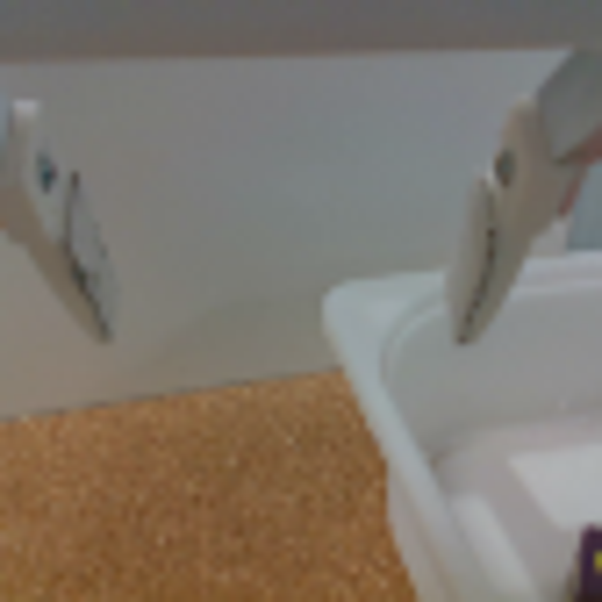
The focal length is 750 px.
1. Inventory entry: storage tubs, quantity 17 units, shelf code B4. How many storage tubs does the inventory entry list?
The entry lists 17 units of storage tubs.
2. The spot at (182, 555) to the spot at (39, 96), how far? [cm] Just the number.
22.2
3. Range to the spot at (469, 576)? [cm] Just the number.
23.4
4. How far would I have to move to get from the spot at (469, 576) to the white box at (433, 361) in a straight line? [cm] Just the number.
15.8
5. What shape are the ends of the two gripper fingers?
Tapered, narrowing to a point
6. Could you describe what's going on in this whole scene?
Two pale gripper fingers reach in from the left and right sides, held open above a workspace. Below them are a brown speckled surface and a white open-topped container, with a small dark purple item just visible at the edge. A plain greyish-white panel stands behind everything, and the picture is rather blurry.
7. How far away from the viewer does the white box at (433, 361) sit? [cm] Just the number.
38.1
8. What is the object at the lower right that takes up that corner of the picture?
A white plastic bin
